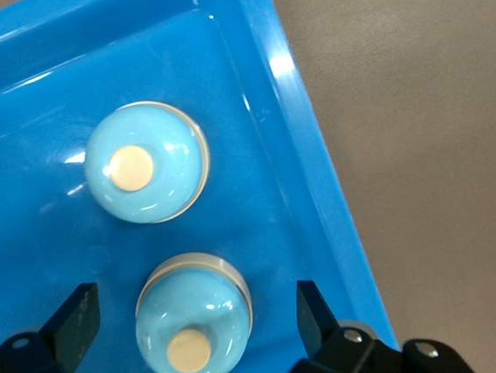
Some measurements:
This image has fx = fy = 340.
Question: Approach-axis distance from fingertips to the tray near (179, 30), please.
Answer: 1.3 inches

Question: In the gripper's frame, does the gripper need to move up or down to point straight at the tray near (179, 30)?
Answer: up

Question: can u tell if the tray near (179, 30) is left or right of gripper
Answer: left

